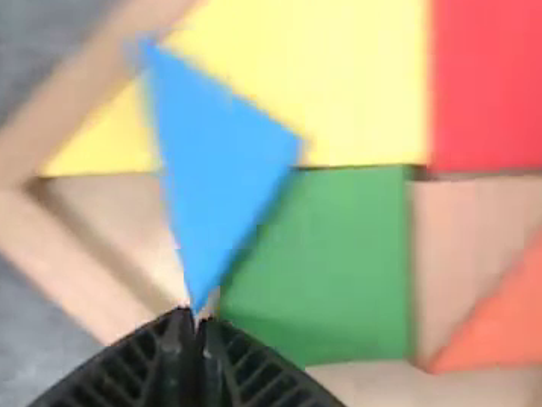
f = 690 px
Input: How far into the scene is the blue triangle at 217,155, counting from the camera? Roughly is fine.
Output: 12 cm
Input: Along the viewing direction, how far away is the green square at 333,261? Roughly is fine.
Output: 13 cm
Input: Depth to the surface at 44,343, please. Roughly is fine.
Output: 13 cm
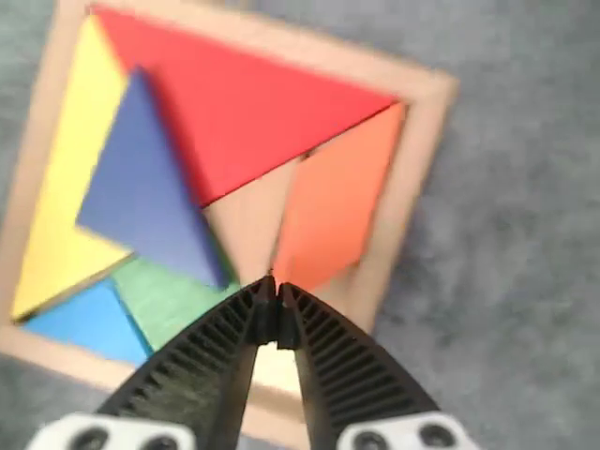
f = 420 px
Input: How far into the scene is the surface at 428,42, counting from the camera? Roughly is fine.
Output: 13 cm
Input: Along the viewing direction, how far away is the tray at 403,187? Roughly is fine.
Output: 13 cm
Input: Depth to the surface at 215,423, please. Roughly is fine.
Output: 8 cm
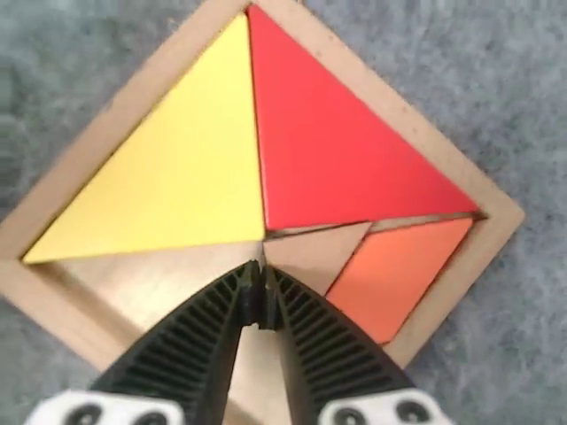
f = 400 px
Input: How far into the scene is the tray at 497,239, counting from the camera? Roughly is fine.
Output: 13 cm
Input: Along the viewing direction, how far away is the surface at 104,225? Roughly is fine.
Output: 12 cm
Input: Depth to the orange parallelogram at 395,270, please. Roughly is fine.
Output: 13 cm
